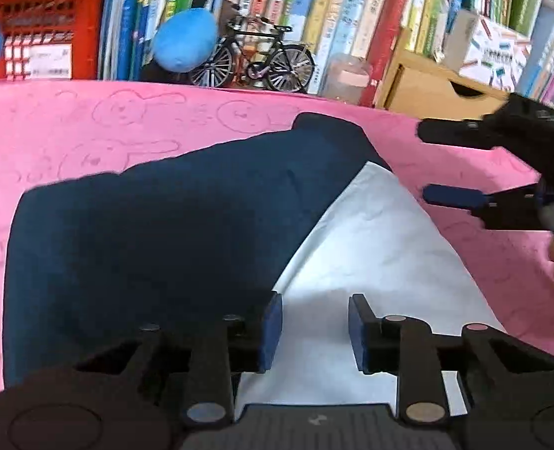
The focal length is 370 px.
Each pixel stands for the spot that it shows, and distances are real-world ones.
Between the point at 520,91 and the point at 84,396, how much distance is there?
65.9 centimetres

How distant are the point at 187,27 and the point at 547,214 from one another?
0.377 meters

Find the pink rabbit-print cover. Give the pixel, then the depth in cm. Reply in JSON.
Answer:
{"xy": [69, 129], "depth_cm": 29.2}

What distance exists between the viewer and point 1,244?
19.0 centimetres

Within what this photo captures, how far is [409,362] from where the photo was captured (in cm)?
7.6

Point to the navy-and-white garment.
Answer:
(199, 230)

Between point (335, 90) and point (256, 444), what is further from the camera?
point (335, 90)

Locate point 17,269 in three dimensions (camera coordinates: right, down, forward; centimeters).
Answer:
(-11.0, 1.9, 12.8)

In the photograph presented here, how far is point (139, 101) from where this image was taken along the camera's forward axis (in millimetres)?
350

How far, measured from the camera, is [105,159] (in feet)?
0.901

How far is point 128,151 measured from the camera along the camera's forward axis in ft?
0.944

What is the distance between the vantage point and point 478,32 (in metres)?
0.397

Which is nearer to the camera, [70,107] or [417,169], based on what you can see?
[70,107]

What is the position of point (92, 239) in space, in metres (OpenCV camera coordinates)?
(-0.077, 0.007, 0.141)

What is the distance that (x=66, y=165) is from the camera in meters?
0.258

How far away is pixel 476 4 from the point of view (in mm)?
431

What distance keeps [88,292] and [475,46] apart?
0.514m

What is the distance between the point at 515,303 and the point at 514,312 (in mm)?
11

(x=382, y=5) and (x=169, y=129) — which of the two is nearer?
(x=169, y=129)
